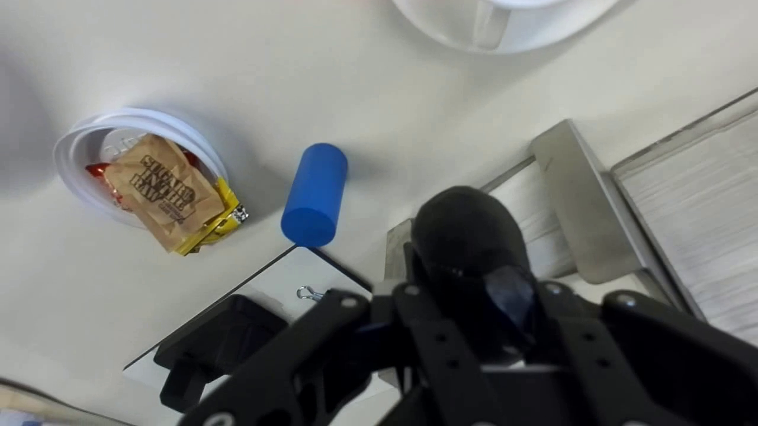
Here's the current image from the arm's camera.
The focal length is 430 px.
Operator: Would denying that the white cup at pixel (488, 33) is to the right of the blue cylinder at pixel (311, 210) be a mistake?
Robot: Yes
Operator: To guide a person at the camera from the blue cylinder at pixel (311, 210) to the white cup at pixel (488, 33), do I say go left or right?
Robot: Right
